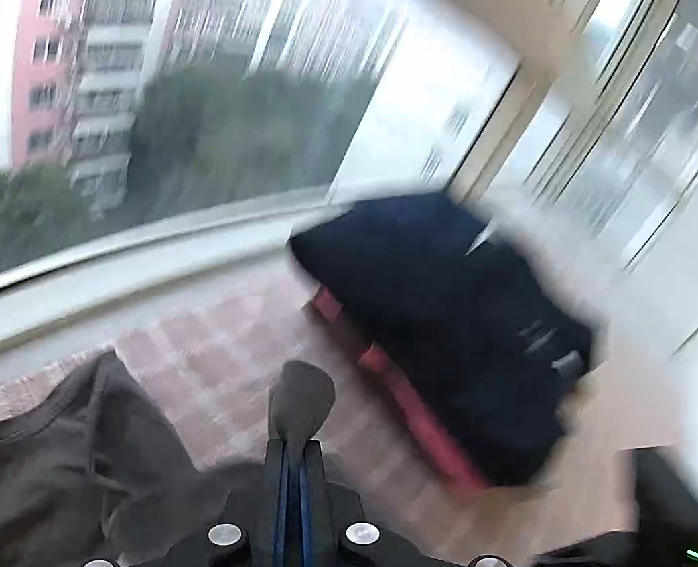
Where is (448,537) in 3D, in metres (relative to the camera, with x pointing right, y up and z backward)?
(0.072, -0.165, -0.232)

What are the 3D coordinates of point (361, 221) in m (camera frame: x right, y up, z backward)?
(0.009, 0.045, -0.300)

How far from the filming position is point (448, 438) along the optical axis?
25.6 cm

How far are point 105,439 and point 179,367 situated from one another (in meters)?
0.075

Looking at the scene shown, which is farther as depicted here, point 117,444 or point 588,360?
point 588,360

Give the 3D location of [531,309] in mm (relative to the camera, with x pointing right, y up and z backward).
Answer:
(150, -17, -315)

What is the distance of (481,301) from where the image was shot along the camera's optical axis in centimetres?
28.8

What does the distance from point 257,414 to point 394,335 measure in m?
0.104

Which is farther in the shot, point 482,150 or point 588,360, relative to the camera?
point 482,150

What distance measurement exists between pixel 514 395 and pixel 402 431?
8.4 cm

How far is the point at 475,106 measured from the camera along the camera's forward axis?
0.681 meters

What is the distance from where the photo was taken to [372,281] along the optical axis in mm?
282

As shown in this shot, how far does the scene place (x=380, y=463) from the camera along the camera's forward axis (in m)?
0.253

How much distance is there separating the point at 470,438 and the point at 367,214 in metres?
0.172

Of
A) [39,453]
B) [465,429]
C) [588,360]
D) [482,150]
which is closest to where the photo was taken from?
[39,453]

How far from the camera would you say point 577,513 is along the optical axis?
0.309m

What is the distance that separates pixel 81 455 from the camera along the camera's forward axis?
0.161m

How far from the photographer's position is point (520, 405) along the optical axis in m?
0.253

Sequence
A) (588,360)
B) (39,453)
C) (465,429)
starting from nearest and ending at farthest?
1. (39,453)
2. (465,429)
3. (588,360)

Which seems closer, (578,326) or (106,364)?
(106,364)

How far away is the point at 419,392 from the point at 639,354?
0.681 m

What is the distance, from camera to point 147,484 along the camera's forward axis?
16.4 centimetres

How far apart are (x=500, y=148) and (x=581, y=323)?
0.482m
